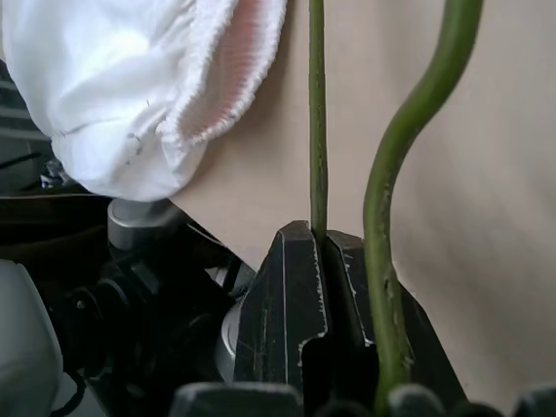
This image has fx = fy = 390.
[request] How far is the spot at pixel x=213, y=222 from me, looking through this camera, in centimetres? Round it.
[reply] Somewhere near 21 centimetres.
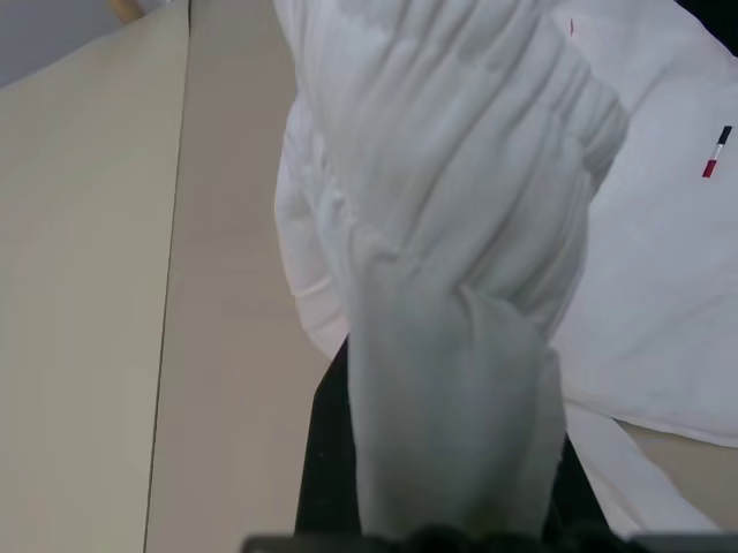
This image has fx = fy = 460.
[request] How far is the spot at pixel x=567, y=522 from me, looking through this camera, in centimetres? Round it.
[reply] Somewhere near 6 centimetres.
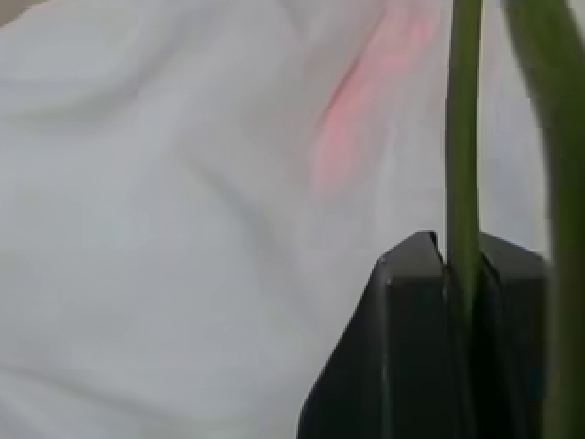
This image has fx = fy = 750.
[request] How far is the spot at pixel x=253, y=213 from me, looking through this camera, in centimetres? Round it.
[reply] Somewhere near 24 centimetres.
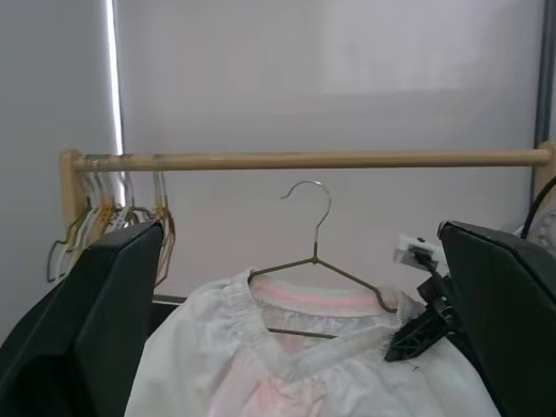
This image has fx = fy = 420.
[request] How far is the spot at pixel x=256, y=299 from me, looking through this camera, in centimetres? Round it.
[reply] Somewhere near 50 centimetres.
